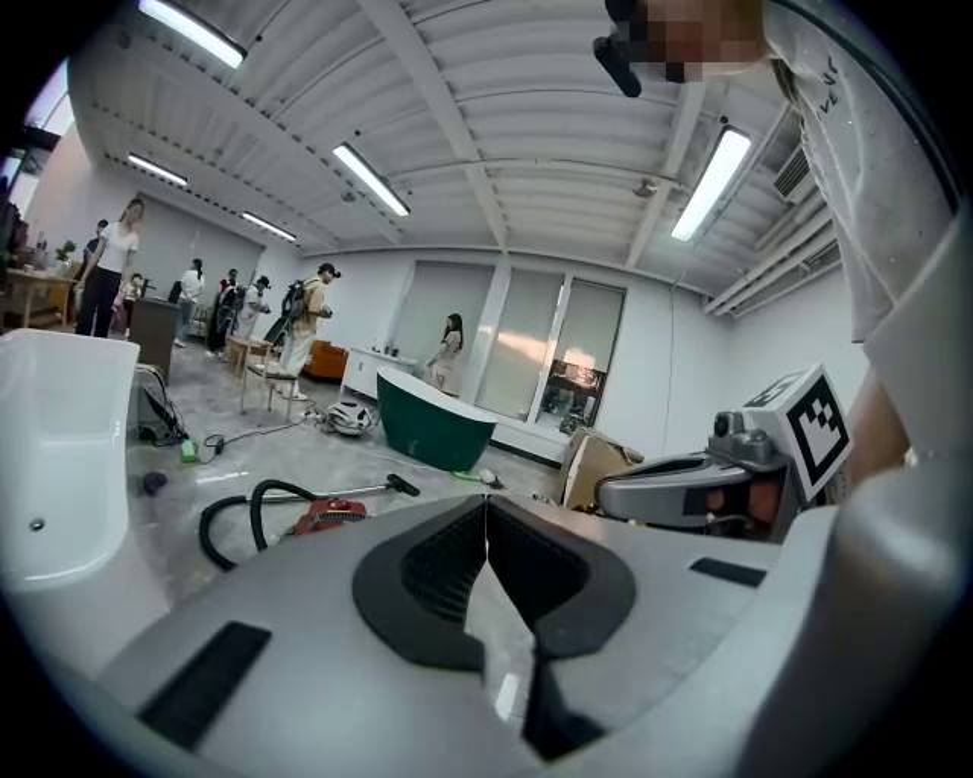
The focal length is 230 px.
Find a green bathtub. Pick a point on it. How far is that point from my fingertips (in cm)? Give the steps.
Where the fingertips would meet: at (499, 490), depth ≈ 11.0 cm
Green bathtub: at (434, 427), depth ≈ 184.5 cm
Ahead = object depth − fingertip depth = 184.5 − 11.0 = 173.5 cm
Right of the fingertips ≈ -41.6 cm
Down from the fingertips ≈ 29.7 cm
Total distance = √(ahead² + right² + down²) = √(173.5² + (-41.6)² + 29.7²) = 180.9 cm
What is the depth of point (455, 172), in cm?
196.9
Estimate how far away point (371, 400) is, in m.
3.339
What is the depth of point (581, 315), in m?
2.984
